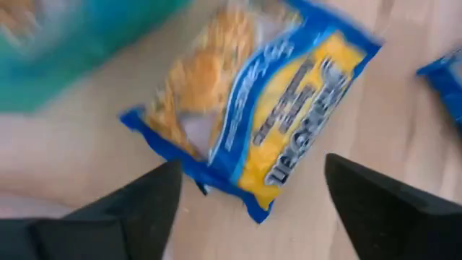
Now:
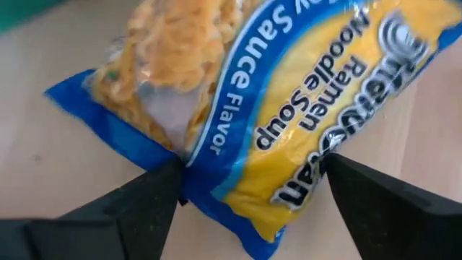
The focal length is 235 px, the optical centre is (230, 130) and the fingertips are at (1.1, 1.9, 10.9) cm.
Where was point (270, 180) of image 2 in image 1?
[263, 166]
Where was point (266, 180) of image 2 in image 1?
[260, 167]
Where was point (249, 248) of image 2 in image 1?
[252, 213]
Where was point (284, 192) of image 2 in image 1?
[273, 174]
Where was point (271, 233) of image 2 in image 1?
[266, 204]
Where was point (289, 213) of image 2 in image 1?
[278, 189]
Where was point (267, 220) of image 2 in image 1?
[263, 195]
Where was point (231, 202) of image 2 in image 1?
[240, 183]
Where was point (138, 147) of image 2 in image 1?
[175, 157]
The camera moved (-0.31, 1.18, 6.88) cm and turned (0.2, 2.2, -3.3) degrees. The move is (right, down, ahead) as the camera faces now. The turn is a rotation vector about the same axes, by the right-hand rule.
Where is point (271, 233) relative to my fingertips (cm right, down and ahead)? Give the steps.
Match in image 1: (266, 204)
Lens distortion: small
Without the rotation = (266, 204) rotated by (-0.2, -2.2, 3.3) degrees = (253, 206)
Parallax in y = 206 − 233 = -27 px
Pixels from centre = 206 − 130 = 76 px
Depth = (focal length × move down − pixels from centre × move ahead) ÷ parallax = (235 × 1.18 − 76 × 6.88) ÷ (-27) = (277.3 − 522.88) ÷ (-27) = -245.58 ÷ (-27) = 9.1 cm
Right of the camera = (x − centre x) × depth ÷ focal length = (271 − 230) × 9.1 ÷ 235 = 1.6 cm
Down from the camera = (y − centre y) × depth ÷ focal length = (233 − 130) × 9.1 ÷ 235 = 4.0 cm
Offset = (right, down, depth) − fingertips = (1.6, 4.0, 9.1) − (1.1, 1.9, 10.9) = (0.5, 2.1, -1.8) cm
Between the fingers? maybe
